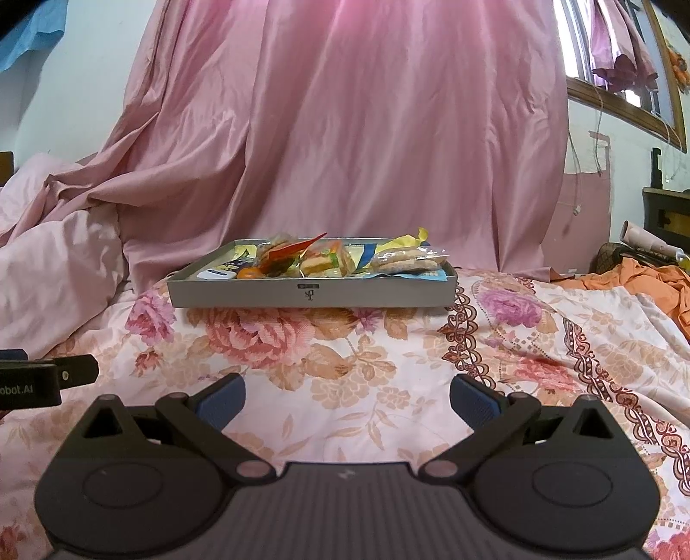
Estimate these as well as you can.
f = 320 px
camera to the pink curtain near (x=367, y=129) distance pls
Close to 22.2 inches.
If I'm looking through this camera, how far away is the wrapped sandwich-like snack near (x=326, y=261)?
About 13.8 inches.
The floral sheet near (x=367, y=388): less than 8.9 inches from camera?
No
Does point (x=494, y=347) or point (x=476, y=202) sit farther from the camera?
It would be point (x=476, y=202).
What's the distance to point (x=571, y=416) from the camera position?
I'd say 2.6 inches.
